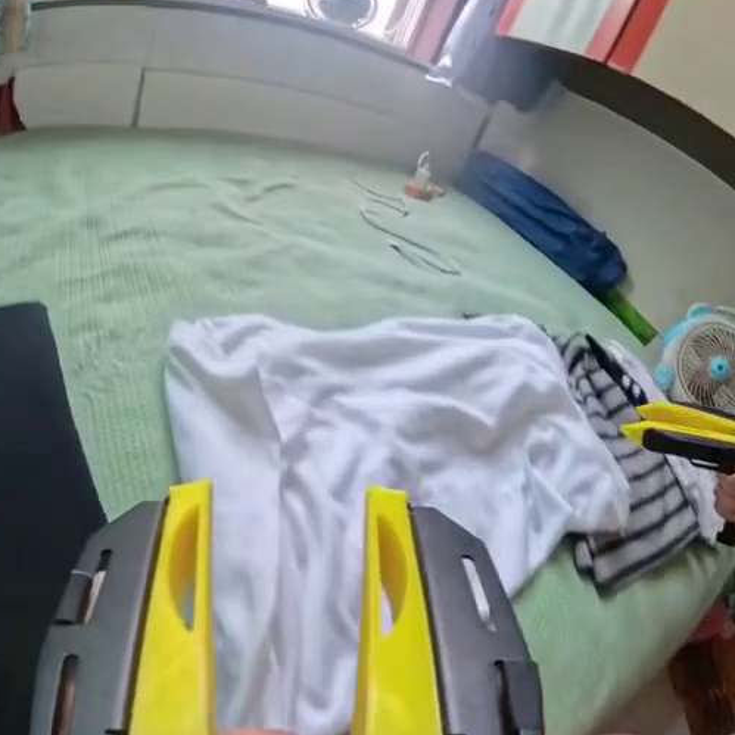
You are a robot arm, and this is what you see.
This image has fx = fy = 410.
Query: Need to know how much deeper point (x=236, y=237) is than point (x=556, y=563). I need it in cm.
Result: 28.4 cm
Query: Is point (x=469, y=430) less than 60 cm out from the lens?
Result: Yes
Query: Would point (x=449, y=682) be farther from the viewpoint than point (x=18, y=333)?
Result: No
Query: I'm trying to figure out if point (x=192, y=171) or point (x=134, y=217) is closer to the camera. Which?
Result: Point (x=134, y=217)
